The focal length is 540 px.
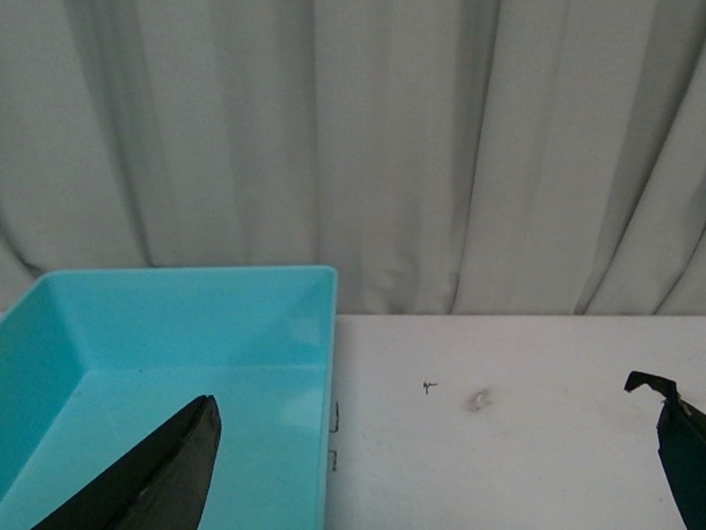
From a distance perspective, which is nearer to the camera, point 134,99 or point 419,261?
point 134,99

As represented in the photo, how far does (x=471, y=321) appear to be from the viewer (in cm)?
55.7

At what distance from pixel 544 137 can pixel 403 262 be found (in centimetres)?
16.8

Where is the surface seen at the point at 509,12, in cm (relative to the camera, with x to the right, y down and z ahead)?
(11.1, -17.8, 38.2)

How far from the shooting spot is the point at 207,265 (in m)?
0.517

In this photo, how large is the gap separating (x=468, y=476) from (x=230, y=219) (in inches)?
11.53

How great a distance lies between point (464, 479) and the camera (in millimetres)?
388

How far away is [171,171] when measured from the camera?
46.1cm

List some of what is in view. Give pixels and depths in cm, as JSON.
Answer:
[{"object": "teal bin", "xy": [150, 360], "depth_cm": 48.8}]

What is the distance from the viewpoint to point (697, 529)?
8.4 centimetres

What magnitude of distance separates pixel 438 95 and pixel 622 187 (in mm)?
194

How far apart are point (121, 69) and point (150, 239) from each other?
150 mm

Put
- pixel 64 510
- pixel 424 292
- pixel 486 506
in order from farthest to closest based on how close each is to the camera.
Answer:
pixel 424 292
pixel 486 506
pixel 64 510

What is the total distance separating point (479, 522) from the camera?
1.170ft

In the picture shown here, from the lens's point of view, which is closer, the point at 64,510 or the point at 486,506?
the point at 64,510

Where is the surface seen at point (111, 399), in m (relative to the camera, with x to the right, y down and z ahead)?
(-0.207, 0.116, 0.468)

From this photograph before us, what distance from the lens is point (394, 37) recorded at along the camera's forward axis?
0.395 meters

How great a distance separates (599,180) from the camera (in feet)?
1.498
